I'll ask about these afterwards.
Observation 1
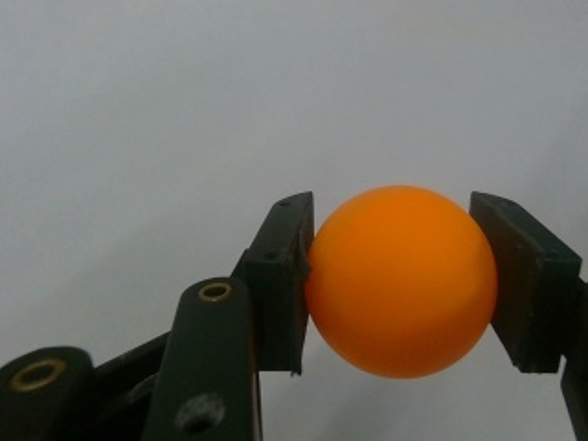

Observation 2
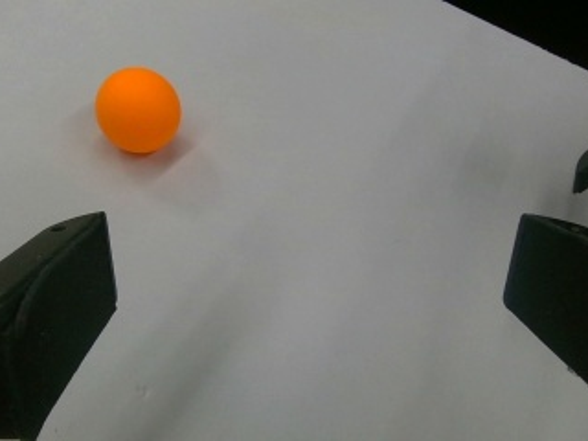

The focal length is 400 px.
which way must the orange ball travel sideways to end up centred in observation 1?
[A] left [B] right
A
